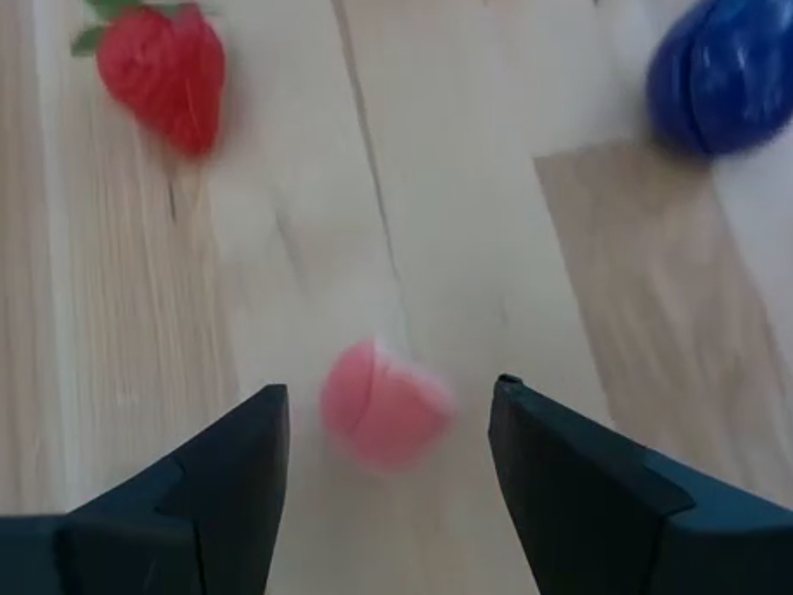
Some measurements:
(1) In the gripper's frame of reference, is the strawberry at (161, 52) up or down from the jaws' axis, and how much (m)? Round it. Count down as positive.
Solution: -0.07
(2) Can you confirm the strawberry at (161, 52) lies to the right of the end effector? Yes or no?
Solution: no
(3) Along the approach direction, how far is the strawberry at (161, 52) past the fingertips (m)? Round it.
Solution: 0.05
